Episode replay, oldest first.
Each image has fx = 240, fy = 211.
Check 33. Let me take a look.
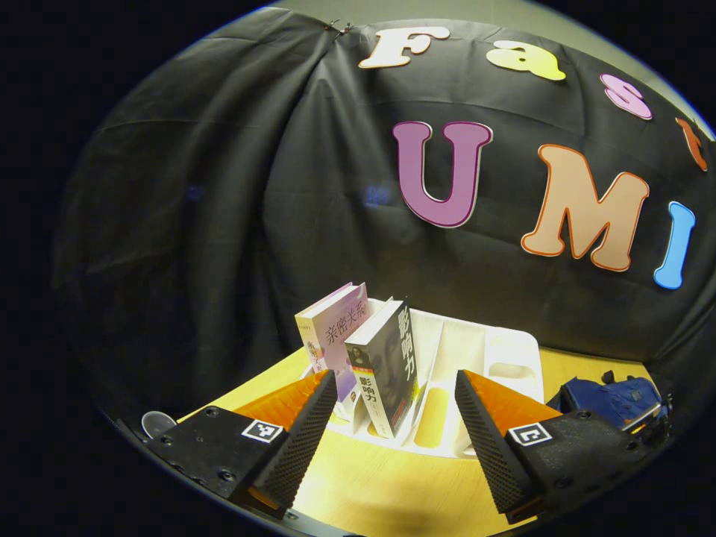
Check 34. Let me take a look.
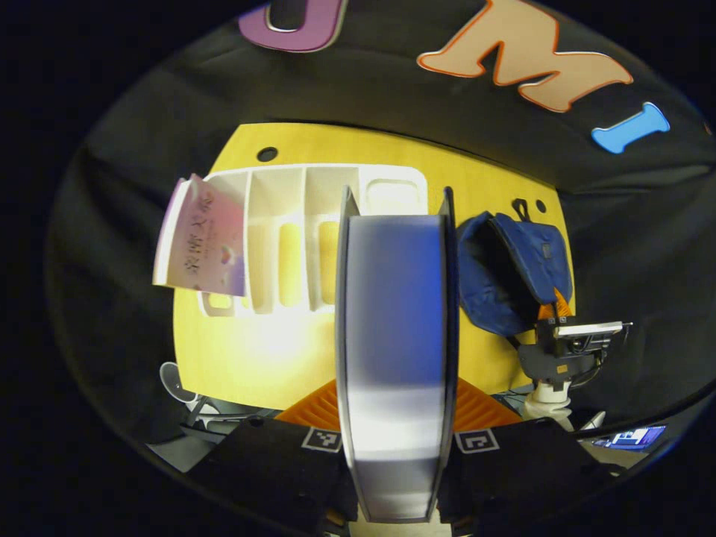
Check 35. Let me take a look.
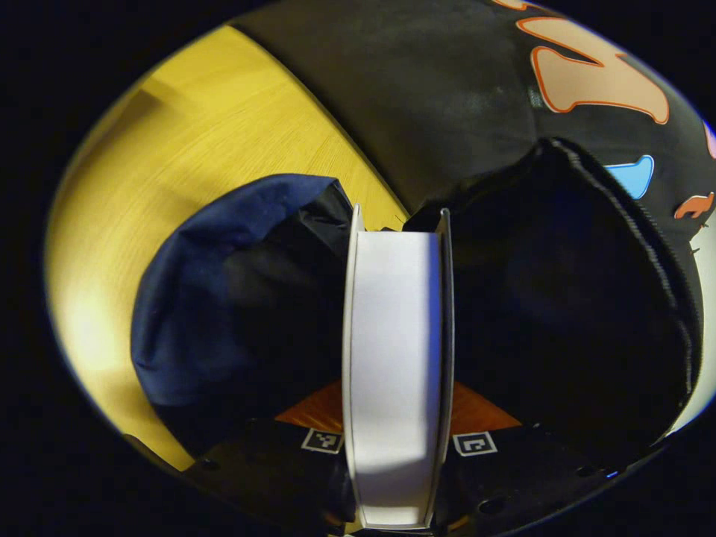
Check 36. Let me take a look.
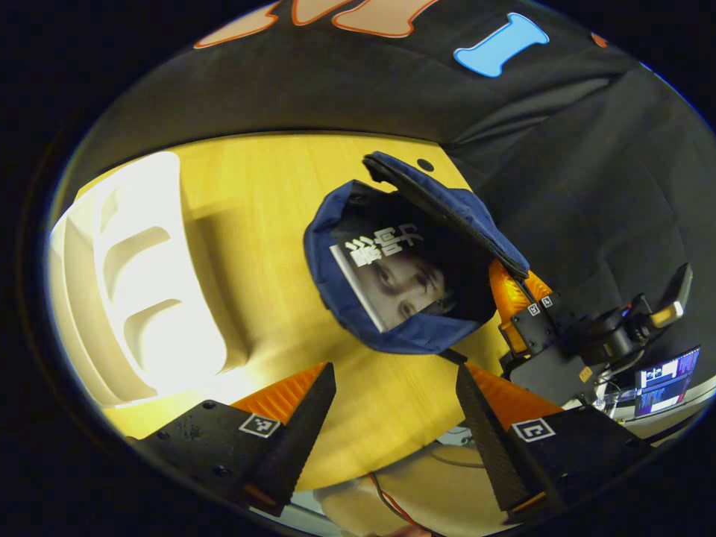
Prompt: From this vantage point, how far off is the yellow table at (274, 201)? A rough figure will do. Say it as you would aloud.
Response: Four hundred three millimetres.

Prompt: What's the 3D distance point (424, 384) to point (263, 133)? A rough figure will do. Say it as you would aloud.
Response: Six hundred eighty millimetres.

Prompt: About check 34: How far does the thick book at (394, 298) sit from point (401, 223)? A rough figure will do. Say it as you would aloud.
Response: Thirty-two millimetres.

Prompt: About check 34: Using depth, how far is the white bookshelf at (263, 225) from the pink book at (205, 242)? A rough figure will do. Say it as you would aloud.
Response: One hundred fifty-nine millimetres.

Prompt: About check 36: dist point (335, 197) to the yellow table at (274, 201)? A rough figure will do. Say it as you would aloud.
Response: One hundred twenty-eight millimetres.

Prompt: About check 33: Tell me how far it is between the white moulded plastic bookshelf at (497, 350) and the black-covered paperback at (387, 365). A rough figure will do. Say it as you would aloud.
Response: One hundred eighty-nine millimetres.

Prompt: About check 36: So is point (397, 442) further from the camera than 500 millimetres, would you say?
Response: No.

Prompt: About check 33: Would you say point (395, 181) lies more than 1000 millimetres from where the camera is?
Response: No.

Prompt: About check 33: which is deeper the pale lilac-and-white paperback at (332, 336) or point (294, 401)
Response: The pale lilac-and-white paperback at (332, 336).

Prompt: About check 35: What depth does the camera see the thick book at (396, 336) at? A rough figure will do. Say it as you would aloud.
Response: Seventy-four millimetres.

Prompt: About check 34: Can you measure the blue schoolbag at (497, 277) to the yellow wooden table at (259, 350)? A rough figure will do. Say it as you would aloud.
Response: Five hundred seventy-eight millimetres.

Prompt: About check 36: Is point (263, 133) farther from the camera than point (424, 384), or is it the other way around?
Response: Point (263, 133).

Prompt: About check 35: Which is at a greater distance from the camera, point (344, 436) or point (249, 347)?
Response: Point (249, 347).

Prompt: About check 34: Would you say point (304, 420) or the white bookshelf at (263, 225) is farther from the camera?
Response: The white bookshelf at (263, 225).

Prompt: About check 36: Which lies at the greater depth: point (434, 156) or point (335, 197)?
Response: Point (434, 156).

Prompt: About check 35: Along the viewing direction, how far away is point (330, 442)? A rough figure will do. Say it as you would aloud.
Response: Sixty-three millimetres.

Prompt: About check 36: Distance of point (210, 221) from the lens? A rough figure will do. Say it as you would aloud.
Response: Three hundred forty-eight millimetres.

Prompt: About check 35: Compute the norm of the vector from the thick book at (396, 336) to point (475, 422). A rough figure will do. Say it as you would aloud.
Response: Fifty-three millimetres.

